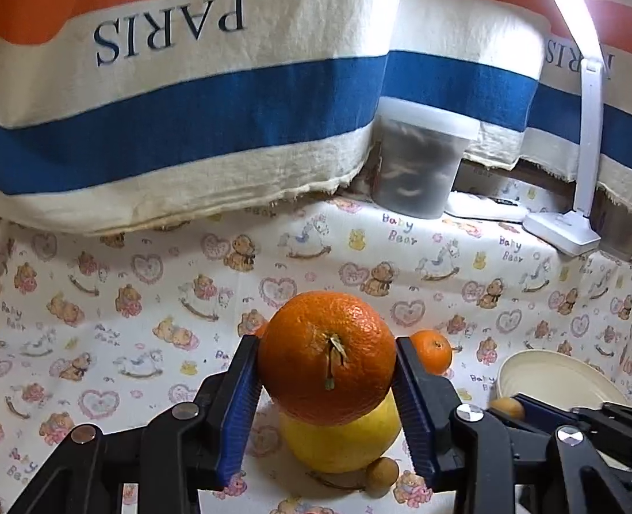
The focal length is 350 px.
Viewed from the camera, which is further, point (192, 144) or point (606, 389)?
point (606, 389)

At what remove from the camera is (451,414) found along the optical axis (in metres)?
0.074

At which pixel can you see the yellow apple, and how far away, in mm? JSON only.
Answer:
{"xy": [343, 439], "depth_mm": 190}

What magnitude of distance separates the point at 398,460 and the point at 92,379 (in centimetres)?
26.0

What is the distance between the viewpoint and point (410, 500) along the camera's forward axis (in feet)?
0.657

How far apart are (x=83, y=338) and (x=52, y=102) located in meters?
0.220

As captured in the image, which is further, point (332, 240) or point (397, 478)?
point (332, 240)

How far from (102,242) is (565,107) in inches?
22.69

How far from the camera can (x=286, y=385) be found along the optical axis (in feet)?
0.325

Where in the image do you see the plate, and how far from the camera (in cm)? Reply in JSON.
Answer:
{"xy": [555, 376], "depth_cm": 33.3}

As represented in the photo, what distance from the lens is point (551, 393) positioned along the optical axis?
308 mm

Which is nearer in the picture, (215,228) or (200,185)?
(200,185)

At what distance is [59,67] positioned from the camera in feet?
0.607

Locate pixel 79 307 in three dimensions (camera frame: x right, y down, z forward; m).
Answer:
(-0.251, 0.053, 0.311)

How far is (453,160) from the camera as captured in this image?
312 millimetres

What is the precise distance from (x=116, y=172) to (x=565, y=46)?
540 millimetres

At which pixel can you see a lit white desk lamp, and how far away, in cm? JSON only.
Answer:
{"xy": [564, 232], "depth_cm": 33.4}

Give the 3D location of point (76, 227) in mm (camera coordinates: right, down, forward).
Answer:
(-191, -23, 234)

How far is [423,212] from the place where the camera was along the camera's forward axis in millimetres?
331

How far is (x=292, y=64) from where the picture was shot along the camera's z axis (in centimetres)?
23.9
